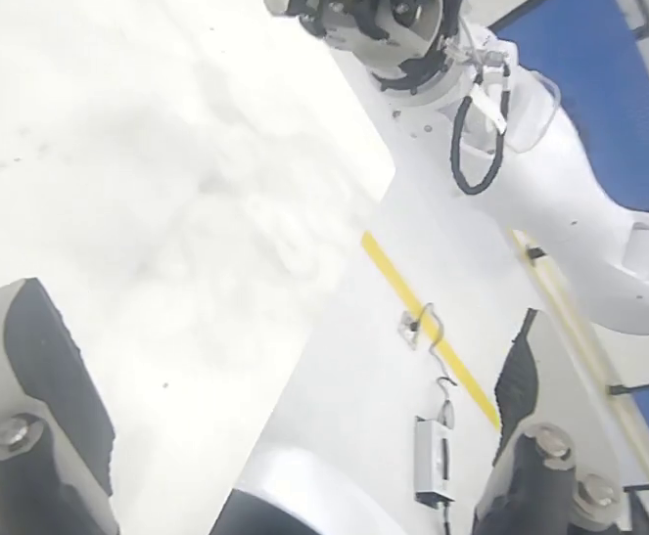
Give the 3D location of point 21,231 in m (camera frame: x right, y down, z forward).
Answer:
(-0.176, -0.021, 0.262)

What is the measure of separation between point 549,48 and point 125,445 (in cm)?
305.2

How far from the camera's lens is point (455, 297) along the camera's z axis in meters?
2.420

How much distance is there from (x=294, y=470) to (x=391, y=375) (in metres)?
0.979

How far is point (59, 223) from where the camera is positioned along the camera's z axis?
28.1cm

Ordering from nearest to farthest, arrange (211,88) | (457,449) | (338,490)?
(211,88)
(338,490)
(457,449)

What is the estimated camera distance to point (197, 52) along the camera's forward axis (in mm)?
442

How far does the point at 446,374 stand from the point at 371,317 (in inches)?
19.86

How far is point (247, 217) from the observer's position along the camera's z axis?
42.3cm

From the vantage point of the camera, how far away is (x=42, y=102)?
0.980 ft

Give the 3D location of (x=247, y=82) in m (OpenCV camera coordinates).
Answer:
(-0.081, -0.192, 0.492)

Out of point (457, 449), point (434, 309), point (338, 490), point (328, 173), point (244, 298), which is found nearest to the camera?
point (244, 298)

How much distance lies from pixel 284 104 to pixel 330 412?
1084 mm

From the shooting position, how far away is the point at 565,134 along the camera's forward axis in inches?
17.14

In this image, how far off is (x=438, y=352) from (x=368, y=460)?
727 mm

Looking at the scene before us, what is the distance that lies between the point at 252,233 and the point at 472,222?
277.4 centimetres

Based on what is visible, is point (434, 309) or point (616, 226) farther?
point (434, 309)

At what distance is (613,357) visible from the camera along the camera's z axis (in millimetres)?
3748

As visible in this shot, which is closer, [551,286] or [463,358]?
[463,358]

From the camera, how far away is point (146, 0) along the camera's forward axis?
409 mm

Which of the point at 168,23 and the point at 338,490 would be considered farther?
the point at 338,490

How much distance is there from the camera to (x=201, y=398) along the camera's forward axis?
1.065 feet

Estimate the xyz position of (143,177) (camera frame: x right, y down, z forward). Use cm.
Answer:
(-13.4, -6.7, 34.4)
